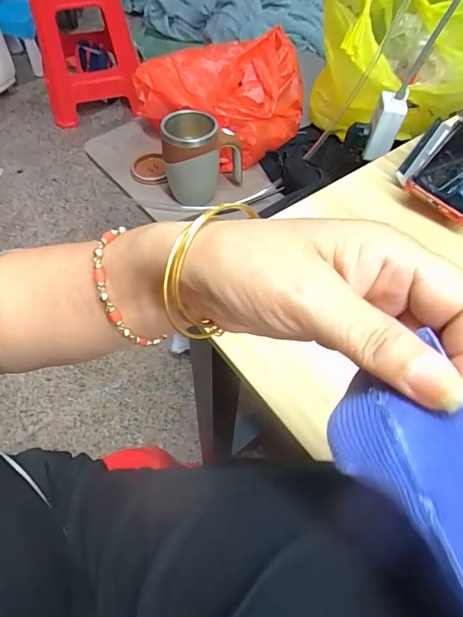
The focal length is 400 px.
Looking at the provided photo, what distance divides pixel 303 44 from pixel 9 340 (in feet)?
5.28

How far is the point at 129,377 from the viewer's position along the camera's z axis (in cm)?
109.4

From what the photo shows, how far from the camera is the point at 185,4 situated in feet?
6.66

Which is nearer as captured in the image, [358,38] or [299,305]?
[299,305]

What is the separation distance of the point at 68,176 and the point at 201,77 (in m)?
0.96

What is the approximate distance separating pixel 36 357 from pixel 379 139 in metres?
0.57

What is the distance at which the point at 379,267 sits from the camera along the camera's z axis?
0.14m

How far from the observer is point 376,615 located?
6.30 inches

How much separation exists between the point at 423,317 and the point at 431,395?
3.2cm

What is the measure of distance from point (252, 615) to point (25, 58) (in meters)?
2.38

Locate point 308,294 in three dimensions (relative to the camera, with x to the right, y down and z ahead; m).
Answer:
(0.027, -0.005, 0.138)

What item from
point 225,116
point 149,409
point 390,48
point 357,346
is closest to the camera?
point 357,346

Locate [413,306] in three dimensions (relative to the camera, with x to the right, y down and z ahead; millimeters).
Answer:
(68, -1, 149)

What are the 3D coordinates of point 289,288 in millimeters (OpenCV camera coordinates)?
(20, -7, 139)

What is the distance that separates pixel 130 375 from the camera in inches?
43.12

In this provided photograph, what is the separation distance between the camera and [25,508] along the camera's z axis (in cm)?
20.2

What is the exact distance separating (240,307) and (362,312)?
0.04 metres

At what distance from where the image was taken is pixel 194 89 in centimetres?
72.2

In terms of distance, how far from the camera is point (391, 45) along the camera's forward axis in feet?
2.42

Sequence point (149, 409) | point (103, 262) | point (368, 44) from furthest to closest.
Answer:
1. point (149, 409)
2. point (368, 44)
3. point (103, 262)

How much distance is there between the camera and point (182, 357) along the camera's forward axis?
111.8cm

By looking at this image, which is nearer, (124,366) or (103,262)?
(103,262)

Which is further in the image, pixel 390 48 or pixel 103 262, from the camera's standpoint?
pixel 390 48
